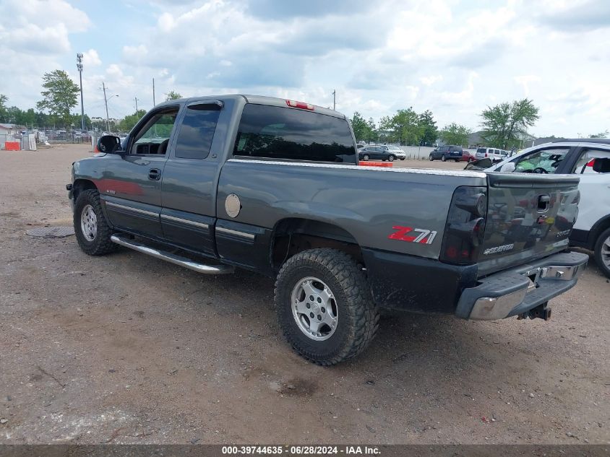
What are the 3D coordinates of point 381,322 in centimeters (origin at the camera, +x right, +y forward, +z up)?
(73, 425, -90)

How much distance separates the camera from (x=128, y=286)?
4.85m

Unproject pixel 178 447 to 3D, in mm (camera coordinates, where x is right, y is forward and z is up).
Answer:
(-694, 2443, -1205)

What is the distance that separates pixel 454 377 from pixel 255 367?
1494mm

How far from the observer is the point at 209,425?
2.63m

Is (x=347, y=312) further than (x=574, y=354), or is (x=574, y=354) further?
(x=574, y=354)

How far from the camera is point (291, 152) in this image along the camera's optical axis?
175 inches

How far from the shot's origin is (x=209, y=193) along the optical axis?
397 centimetres

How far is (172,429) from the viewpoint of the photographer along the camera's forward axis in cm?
259

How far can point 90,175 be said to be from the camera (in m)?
5.58

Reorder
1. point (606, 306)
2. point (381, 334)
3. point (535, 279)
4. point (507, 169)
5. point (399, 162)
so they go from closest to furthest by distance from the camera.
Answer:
1. point (535, 279)
2. point (381, 334)
3. point (606, 306)
4. point (507, 169)
5. point (399, 162)

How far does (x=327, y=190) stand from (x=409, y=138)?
229 feet

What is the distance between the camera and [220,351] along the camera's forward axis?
139 inches

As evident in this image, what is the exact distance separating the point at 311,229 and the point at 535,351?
2.21m

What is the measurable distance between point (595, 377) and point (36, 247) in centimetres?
670

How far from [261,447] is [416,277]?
4.45 feet

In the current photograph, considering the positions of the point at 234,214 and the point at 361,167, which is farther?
the point at 234,214

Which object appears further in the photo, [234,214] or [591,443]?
[234,214]

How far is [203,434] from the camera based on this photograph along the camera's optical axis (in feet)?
8.37

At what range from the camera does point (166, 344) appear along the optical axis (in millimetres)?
3612

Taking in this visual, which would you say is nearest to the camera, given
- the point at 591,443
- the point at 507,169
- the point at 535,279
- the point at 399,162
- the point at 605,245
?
the point at 591,443

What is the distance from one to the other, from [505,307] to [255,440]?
5.56 feet

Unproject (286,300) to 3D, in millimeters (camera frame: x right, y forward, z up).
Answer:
(-145, 3502, -570)
